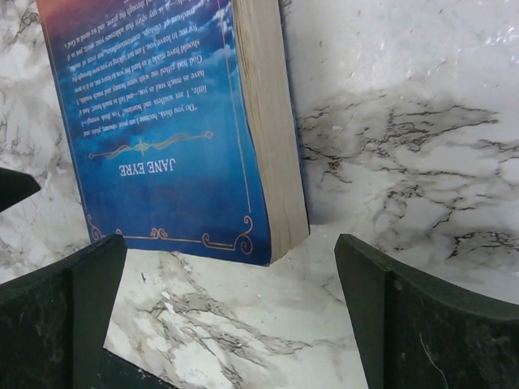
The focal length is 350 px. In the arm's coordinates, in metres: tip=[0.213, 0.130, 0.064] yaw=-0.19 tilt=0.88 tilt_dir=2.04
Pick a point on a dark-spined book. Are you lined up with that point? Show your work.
Dark-spined book: pixel (169, 66)
Spot straight below the gripper: (237, 235)
Offset right in the picture ≈ -0.038 m
Offset up in the picture ≈ 0.074 m
Picture right, in the arm's axes = (cos(yaw), sin(yaw)) = (cos(-0.19), sin(-0.19)) = (0.982, -0.189)
Picture up, in the arm's axes = (-sin(yaw), cos(yaw)) = (0.189, 0.982)
Move = offset right × picture right + offset up × picture up = -0.038 × (0.982, -0.189) + 0.074 × (0.189, 0.982) = (-0.023, 0.080) m
New position = tip + move = (0.213, 0.130) + (-0.023, 0.080) = (0.190, 0.210) m
Distance to move = √((-0.023)² + 0.080²) = 0.083 m
Lined up (within 0.02 m)? 0.083 ≥ 0.02, so no
